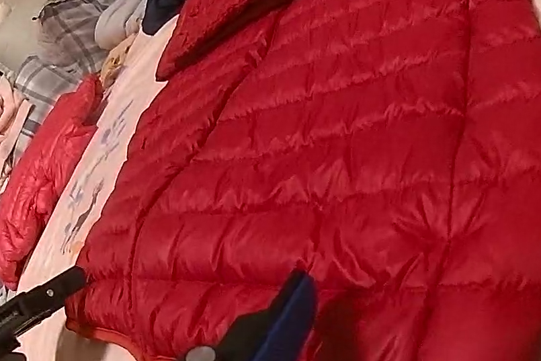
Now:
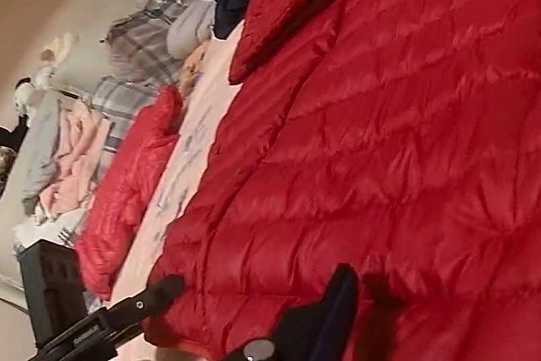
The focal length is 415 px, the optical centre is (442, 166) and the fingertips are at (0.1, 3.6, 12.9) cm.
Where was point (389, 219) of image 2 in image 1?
[313, 215]
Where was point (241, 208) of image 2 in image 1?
[171, 199]
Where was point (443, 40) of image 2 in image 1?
[370, 64]
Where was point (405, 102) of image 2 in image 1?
[332, 115]
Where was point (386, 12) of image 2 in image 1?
[318, 30]
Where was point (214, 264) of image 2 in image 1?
[143, 250]
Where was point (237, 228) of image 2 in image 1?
[167, 218]
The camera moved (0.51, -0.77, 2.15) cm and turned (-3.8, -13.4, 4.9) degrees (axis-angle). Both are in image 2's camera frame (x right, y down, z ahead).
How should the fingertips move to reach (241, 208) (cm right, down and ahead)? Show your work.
In image 1: (171, 199)
Lens distortion: too large to triangulate
Estimated depth ≈ 19.1 cm
Right of the camera ≈ -10.1 cm
Down from the camera ≈ 2.1 cm
From the fingertips = (right, down, depth) - fingertips = (-10.1, 2.1, 19.1) - (0.1, 3.6, 12.9) = (-10.2, -1.5, 6.2) cm
Is that point where the fingertips would close? no
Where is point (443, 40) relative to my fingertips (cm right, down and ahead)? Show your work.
In image 1: (370, 64)
Lens distortion: too large to triangulate
Estimated depth ≈ 17.3 cm
Right of the camera ≈ 0.0 cm
Down from the camera ≈ -5.4 cm
From the fingertips = (right, down, depth) - fingertips = (0.0, -5.4, 17.3) - (0.1, 3.6, 12.9) = (-0.1, -9.0, 4.4) cm
Is that point where the fingertips would close? no
